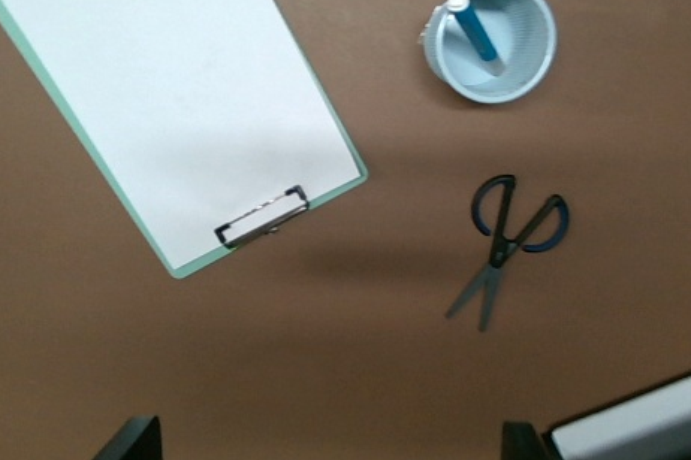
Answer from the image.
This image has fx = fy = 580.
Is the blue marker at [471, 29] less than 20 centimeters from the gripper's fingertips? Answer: no
